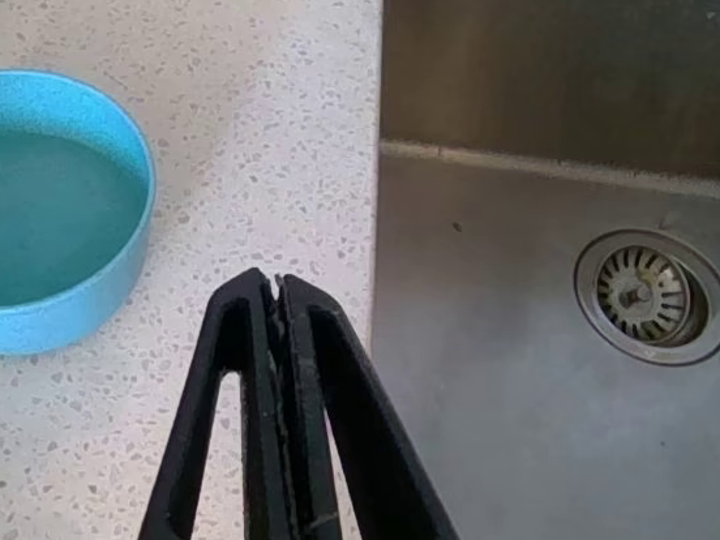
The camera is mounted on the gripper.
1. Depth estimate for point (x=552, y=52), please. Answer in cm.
51.9
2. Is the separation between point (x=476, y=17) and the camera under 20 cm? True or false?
False.
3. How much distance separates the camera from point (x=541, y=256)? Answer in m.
0.611
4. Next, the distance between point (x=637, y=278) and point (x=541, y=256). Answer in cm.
6.6
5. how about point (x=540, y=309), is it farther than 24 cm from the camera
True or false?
True.
